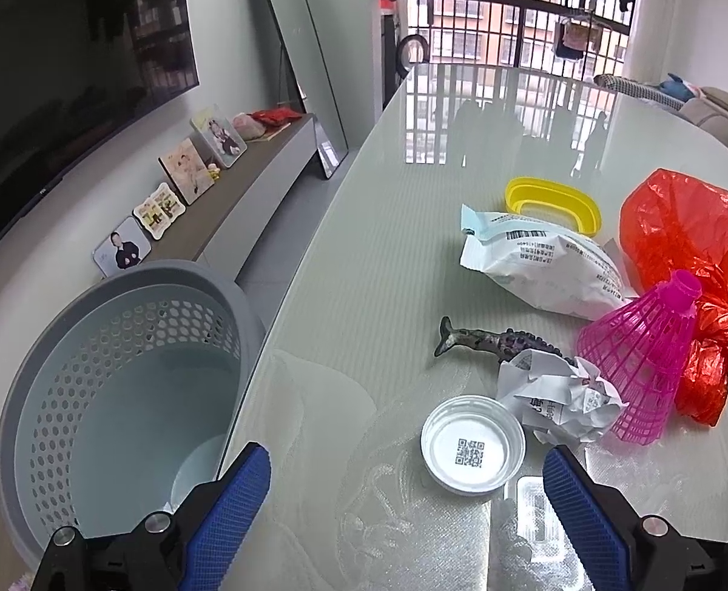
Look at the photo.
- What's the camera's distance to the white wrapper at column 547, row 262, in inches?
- 6.4 inches
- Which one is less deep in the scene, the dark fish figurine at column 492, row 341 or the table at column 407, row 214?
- The dark fish figurine
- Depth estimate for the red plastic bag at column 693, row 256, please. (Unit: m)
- 0.140 meters
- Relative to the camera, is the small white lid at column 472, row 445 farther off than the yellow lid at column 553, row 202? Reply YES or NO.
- NO
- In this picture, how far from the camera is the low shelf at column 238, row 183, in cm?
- 113.1 centimeters
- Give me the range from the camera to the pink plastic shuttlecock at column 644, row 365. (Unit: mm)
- 113 millimeters
